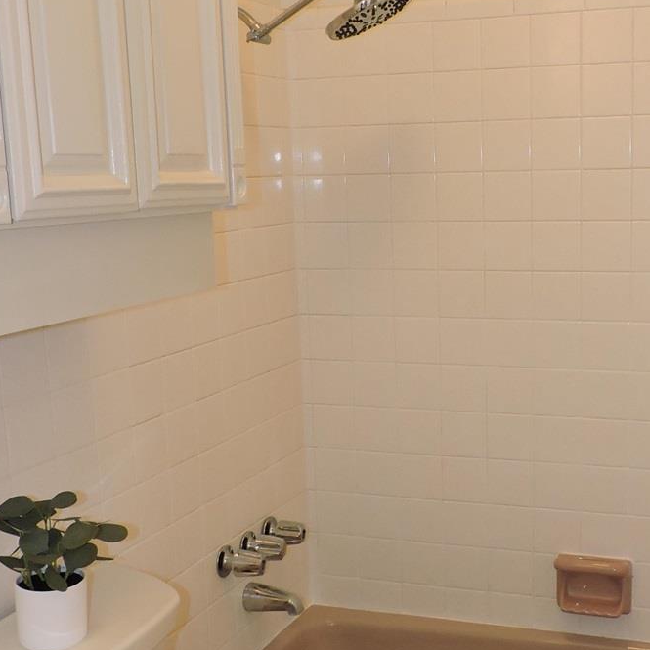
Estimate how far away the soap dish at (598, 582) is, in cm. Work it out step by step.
Endpoints: (556, 585), (632, 585)
Actual span ≈ 17.7 cm
Span in pixels = 632 − 556 = 76 px
Focal length ≈ 1040 px
Depth = focal length × actual span ÷ span in pixels = 1040 × 17.7 ÷ 76 = 242.2 cm
